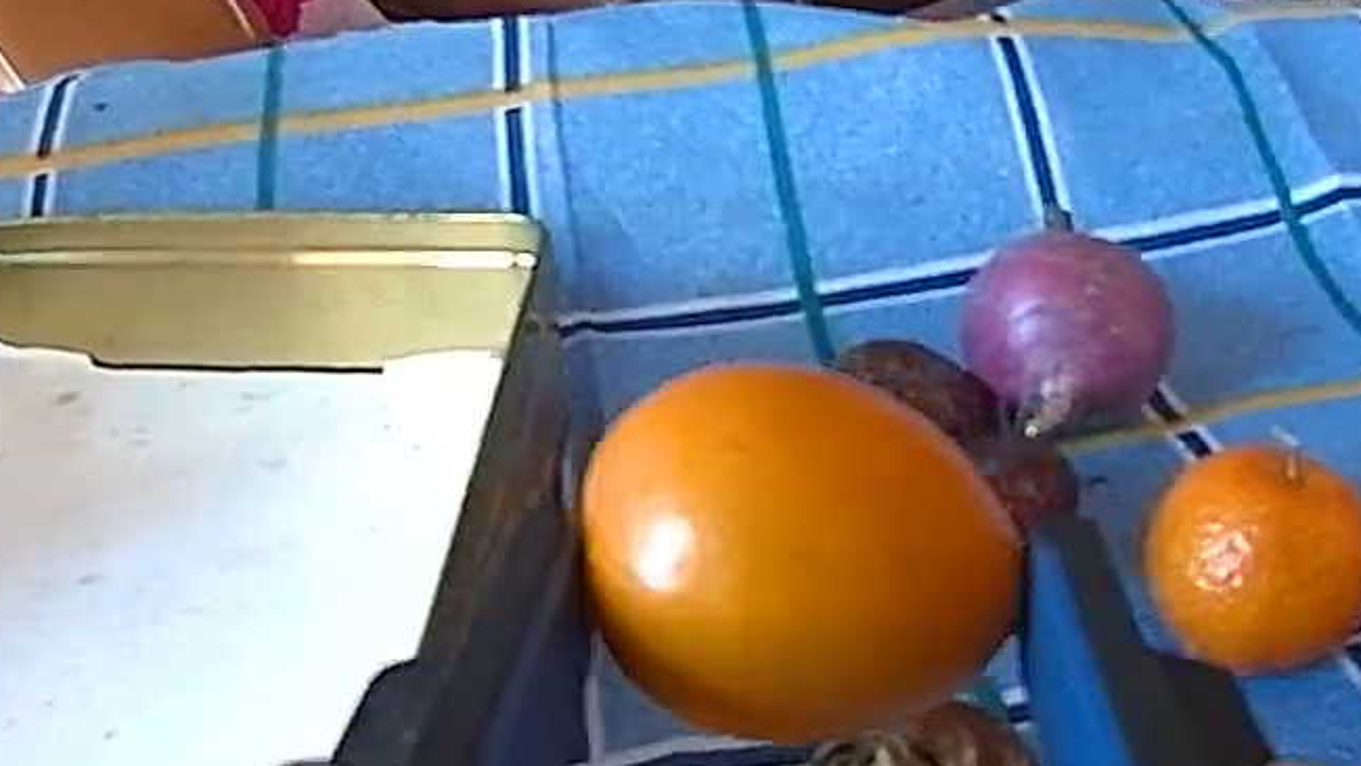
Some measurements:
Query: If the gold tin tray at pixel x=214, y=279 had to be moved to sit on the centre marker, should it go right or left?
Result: right
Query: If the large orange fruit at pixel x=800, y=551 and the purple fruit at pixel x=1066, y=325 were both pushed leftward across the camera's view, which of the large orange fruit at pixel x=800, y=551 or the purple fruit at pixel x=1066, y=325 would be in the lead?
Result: the large orange fruit
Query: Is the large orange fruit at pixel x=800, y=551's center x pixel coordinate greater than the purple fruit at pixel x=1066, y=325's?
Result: no
